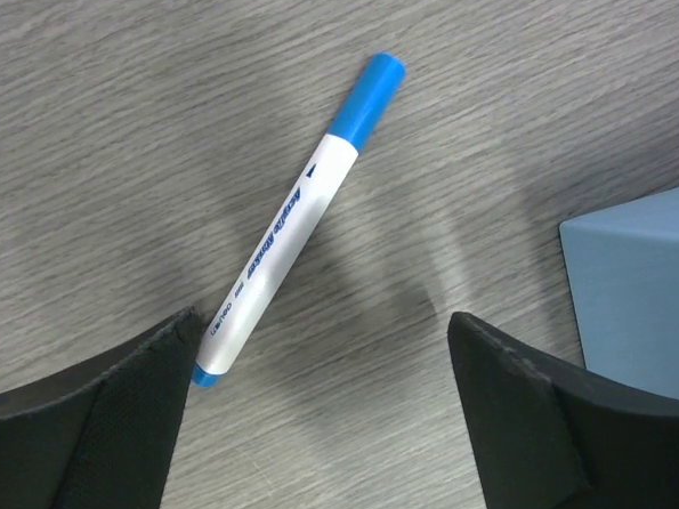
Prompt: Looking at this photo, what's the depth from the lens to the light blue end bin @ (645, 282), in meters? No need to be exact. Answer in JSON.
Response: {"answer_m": 0.12}

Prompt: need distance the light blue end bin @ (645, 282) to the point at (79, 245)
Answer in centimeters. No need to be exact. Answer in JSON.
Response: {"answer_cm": 17}

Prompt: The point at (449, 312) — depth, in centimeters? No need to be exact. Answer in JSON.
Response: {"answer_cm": 16}

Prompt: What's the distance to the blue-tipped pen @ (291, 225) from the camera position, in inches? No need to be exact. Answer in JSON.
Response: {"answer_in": 6}

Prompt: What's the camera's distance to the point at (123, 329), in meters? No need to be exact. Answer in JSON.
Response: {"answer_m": 0.15}

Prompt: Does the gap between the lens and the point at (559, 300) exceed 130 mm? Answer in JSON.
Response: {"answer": true}

